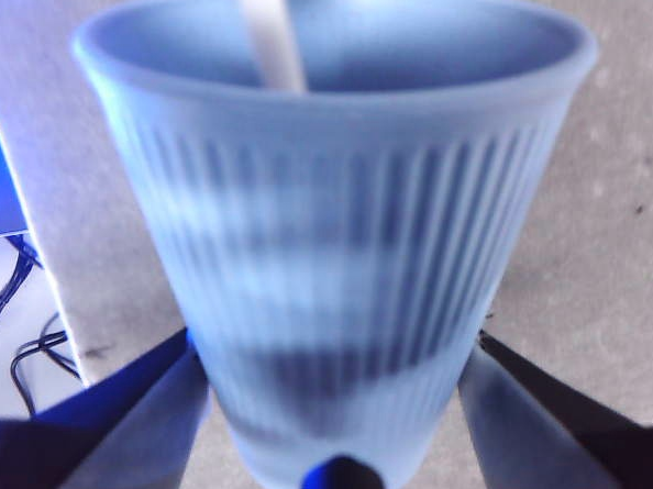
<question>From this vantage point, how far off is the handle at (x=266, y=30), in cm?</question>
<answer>10.9 centimetres</answer>
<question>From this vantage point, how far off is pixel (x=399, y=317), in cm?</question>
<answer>7.8 centimetres</answer>
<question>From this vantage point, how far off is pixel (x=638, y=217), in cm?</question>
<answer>23.6 centimetres</answer>
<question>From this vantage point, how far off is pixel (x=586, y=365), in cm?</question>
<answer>26.9 centimetres</answer>
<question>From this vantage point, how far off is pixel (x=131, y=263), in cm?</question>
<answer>16.8 centimetres</answer>
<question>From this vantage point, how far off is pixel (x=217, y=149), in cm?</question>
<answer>6.1 centimetres</answer>
